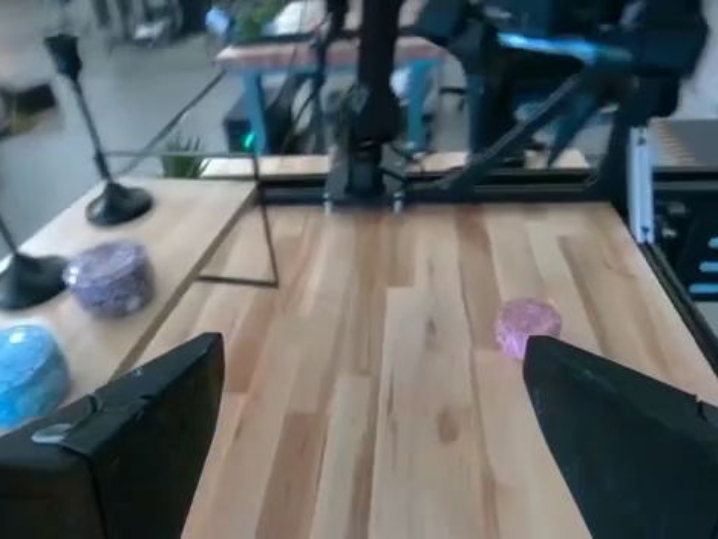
**Question:** What's the distance between the gripper's fingertips and the round blue patterned tin seen at (6, 382), in cm?
**Answer:** 27.5

